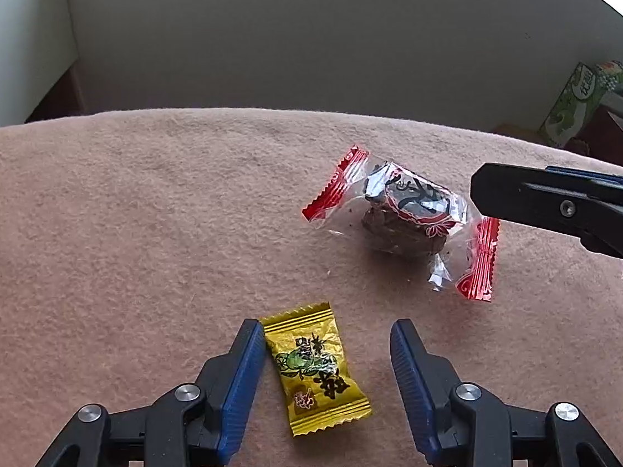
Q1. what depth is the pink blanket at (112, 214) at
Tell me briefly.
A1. Roughly 14.3 centimetres from the viewpoint.

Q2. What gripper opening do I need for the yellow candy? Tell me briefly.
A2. That'd be about 2.3 centimetres.

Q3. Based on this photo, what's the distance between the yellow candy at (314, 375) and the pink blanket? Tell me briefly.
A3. roughly 12.2 centimetres

